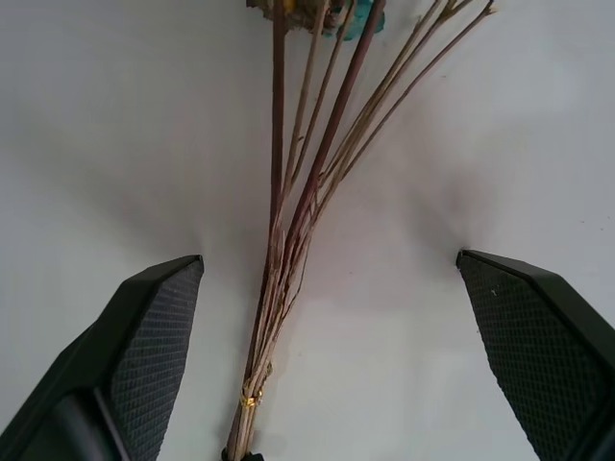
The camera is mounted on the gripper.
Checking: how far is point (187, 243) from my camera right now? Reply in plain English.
Depth: 10.6 cm.
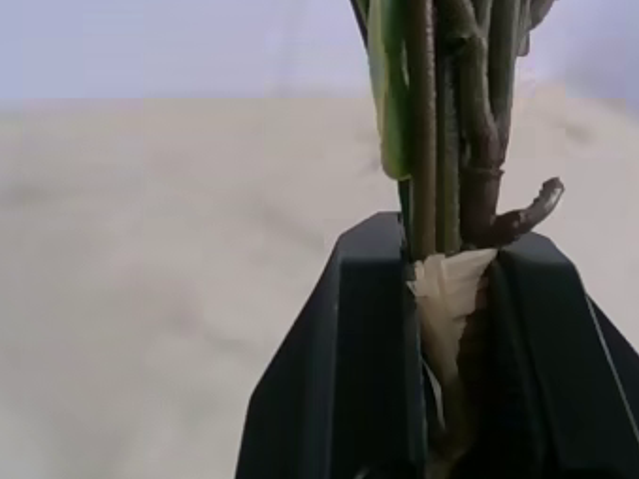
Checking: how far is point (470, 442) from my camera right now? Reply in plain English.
Depth: 7.8 cm.
